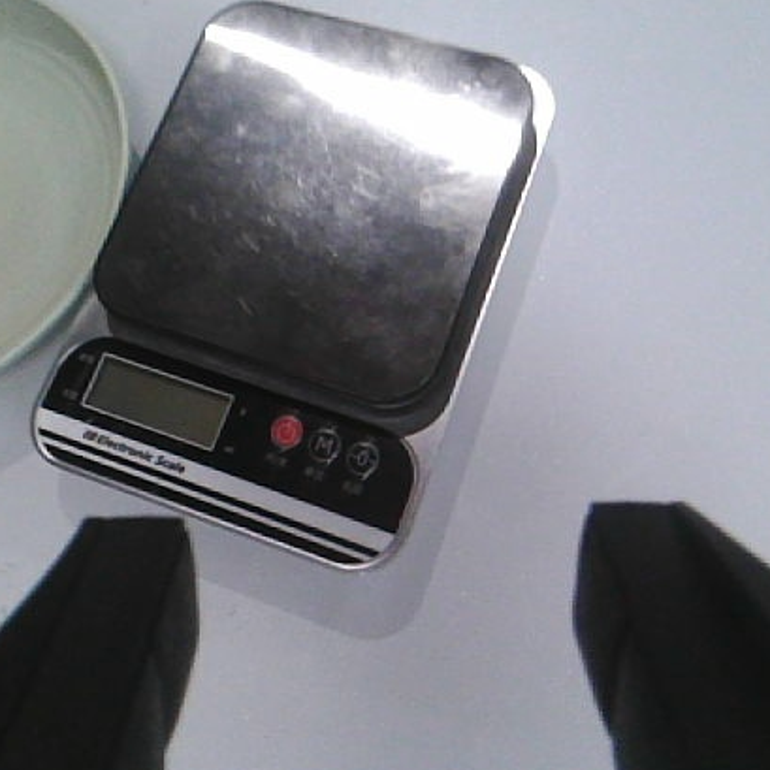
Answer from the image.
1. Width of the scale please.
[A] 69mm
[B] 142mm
[B] 142mm
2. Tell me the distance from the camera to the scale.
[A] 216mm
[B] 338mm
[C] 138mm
[B] 338mm
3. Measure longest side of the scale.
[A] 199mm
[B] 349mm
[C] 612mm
[A] 199mm
